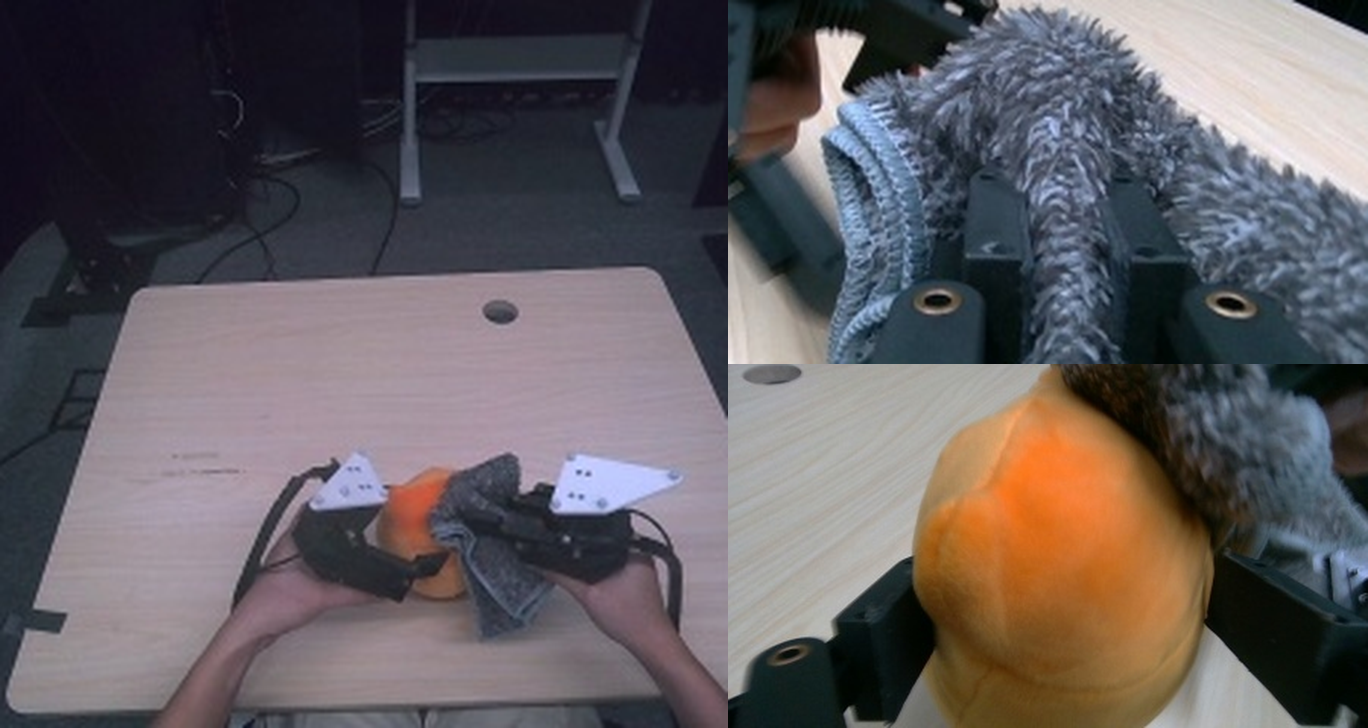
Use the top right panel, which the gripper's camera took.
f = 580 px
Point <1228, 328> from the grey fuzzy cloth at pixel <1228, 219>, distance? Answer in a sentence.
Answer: The segment joining point <1228, 328> and the grey fuzzy cloth at pixel <1228, 219> has a length of 4 centimetres.
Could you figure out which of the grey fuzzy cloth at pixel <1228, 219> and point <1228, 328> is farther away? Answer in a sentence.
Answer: Between the grey fuzzy cloth at pixel <1228, 219> and point <1228, 328>, the more distant from the lens is the grey fuzzy cloth at pixel <1228, 219>.
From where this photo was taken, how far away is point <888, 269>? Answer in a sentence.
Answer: Point <888, 269> has a depth from the camera of 10 centimetres.
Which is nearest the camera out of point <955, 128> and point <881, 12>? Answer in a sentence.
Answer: Between point <881, 12> and point <955, 128>, the nearer to the camera turns out to be point <955, 128>.
